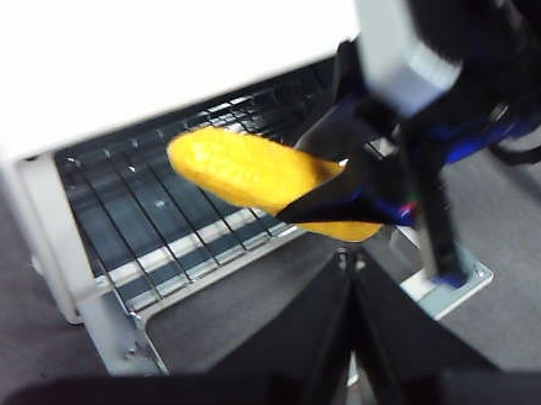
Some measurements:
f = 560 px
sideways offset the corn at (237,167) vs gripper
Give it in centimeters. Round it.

Left: 6 centimeters

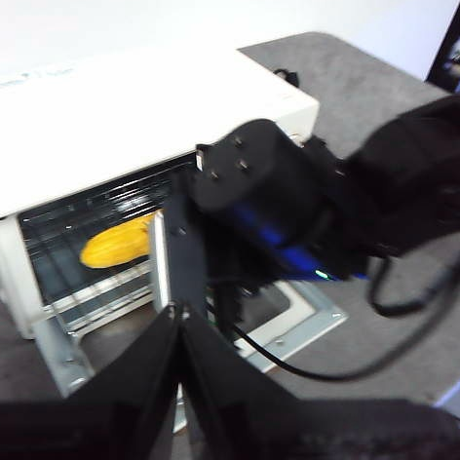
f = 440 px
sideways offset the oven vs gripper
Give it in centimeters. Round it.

Left: 7 centimeters

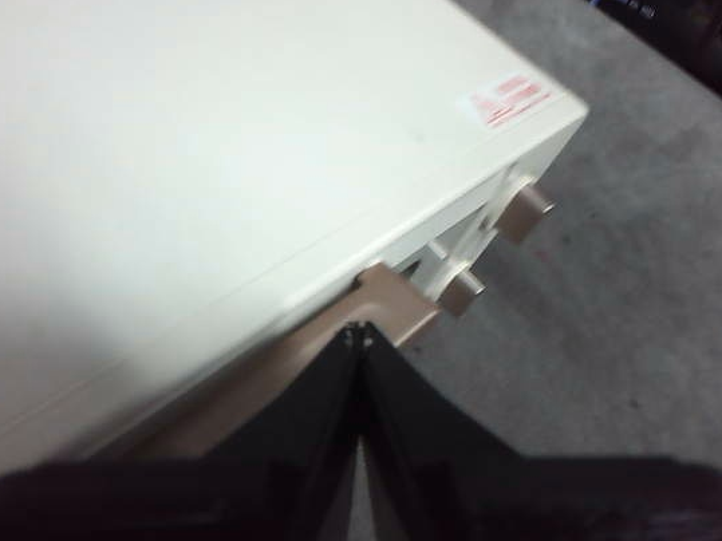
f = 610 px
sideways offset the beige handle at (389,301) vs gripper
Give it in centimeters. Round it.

Right: 1 centimeter

